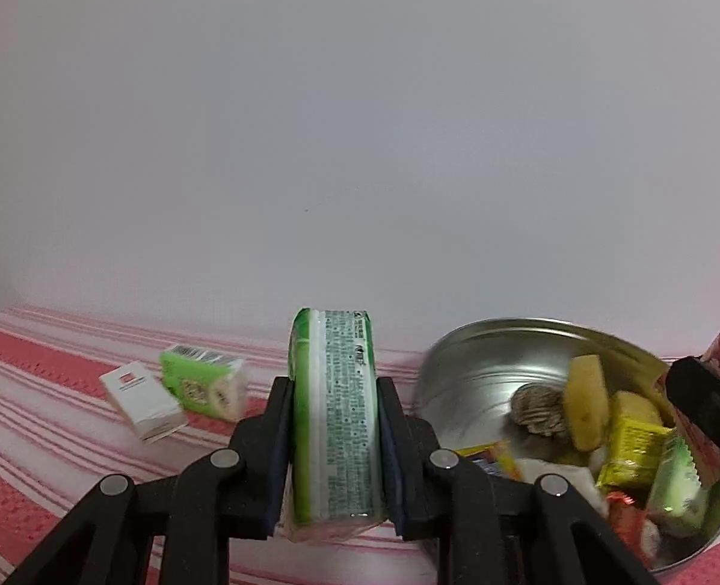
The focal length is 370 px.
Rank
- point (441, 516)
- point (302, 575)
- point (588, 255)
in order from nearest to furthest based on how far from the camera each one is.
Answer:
point (441, 516)
point (302, 575)
point (588, 255)

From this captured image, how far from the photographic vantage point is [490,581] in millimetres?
44

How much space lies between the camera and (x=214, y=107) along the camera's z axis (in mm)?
274

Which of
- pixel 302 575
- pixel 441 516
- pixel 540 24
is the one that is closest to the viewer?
pixel 441 516

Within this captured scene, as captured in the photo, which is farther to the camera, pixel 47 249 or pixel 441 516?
pixel 47 249

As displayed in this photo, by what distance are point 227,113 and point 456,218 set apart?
8.60 inches

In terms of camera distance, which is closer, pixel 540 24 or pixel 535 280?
pixel 540 24

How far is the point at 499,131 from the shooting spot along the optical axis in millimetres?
273

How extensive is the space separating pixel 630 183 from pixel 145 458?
475mm

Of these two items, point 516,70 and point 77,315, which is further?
point 77,315

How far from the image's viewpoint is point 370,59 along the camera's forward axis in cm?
25.5

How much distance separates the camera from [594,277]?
1.050ft

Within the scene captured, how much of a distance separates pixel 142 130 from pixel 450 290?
330mm

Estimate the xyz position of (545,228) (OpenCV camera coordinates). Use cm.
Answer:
(17.1, -5.7, 30.4)

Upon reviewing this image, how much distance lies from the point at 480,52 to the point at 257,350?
345 millimetres

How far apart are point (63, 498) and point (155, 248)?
255 millimetres

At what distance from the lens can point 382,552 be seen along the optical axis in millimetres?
172

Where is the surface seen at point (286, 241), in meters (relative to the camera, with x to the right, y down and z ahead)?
(-0.066, -0.046, 0.322)

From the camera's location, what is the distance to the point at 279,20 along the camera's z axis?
0.24 m

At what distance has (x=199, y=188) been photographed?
30.4 centimetres

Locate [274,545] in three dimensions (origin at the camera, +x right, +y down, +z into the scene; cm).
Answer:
(-4.5, 14.5, 17.1)

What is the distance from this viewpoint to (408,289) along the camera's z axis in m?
0.34

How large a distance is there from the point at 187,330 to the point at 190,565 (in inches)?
14.07
